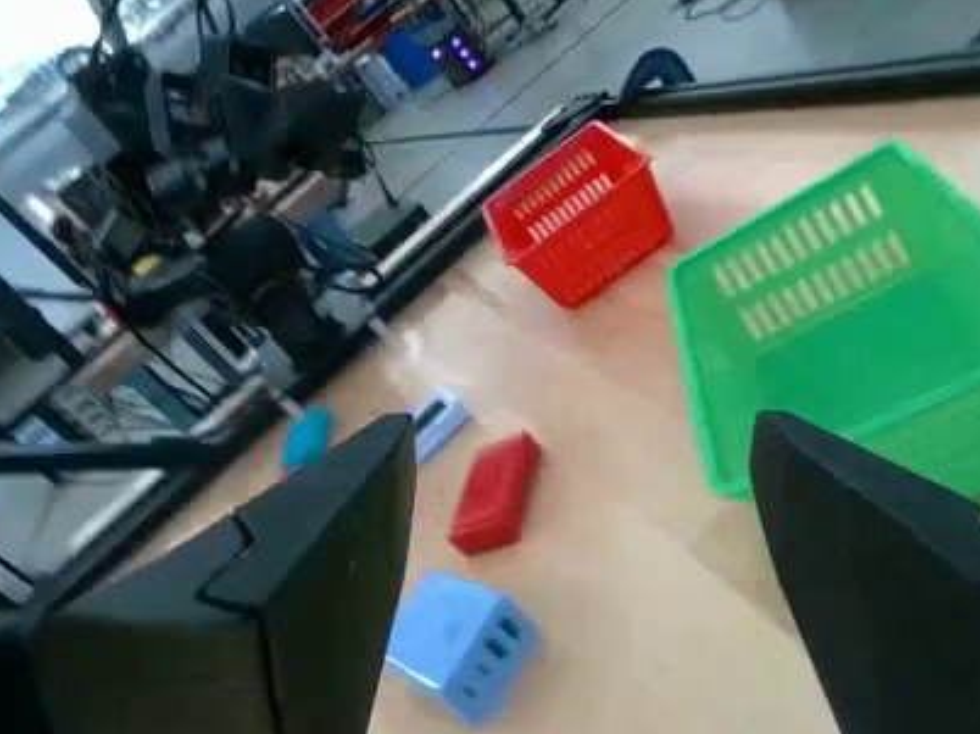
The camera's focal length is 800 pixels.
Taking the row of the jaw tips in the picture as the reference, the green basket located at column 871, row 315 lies above it.
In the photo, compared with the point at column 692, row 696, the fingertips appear higher.
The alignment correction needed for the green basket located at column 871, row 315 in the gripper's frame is 14 cm right and 7 cm down.
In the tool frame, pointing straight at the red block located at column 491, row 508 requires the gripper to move down.
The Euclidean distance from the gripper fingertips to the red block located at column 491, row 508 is 29 cm.
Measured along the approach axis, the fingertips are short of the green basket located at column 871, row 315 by 22 cm.
